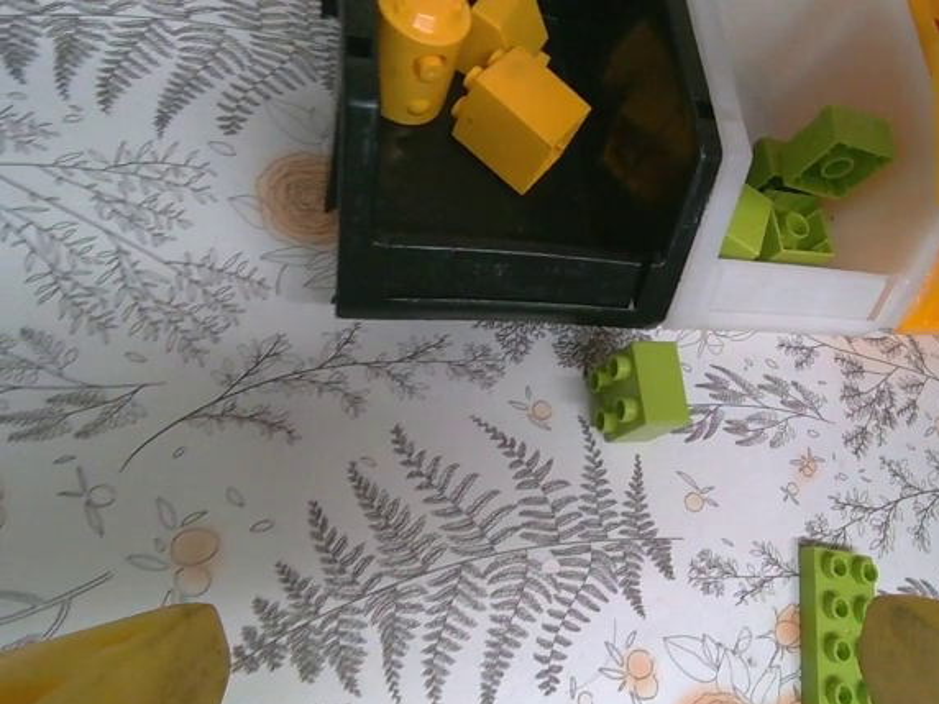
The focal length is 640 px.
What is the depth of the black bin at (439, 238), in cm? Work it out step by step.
Actual size ≈ 12.1 cm
Edges: (335, 163), (719, 163)
Size in the image = 719 − 335 = 384 px
Distance = focal length × actual size ÷ size in the image = 640 × 12.1 ÷ 384 = 20.2 cm
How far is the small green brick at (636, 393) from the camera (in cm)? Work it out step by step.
Actual size ≈ 3.5 cm
Edges: (627, 347), (646, 439)
Size in the image = √((646 − 627)² + (439 − 347)²) = 94 px
Distance = focal length × actual size ÷ size in the image = 640 × 3.5 ÷ 94 = 23.8 cm
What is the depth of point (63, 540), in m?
0.181
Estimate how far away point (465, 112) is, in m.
0.249
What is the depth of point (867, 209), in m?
0.286
